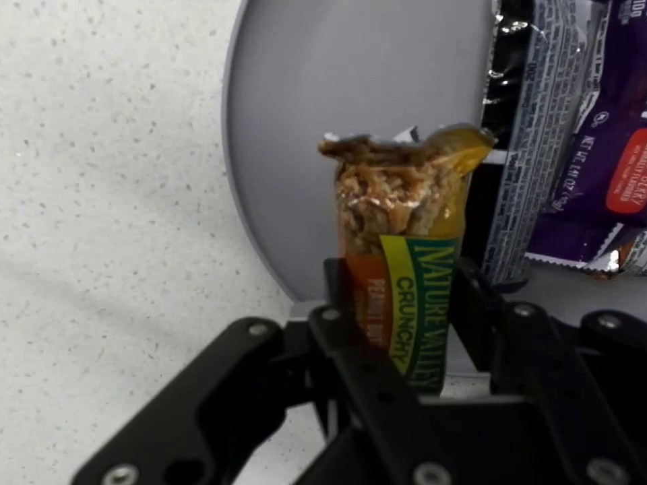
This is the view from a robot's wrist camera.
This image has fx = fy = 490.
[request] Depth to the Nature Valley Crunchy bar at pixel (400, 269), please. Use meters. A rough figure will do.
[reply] ~0.16 meters.
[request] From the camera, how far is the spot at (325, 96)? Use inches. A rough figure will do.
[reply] ~9 inches.
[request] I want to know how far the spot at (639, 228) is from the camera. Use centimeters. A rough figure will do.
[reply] ~23 centimeters.
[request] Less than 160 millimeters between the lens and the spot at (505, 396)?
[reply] Yes.
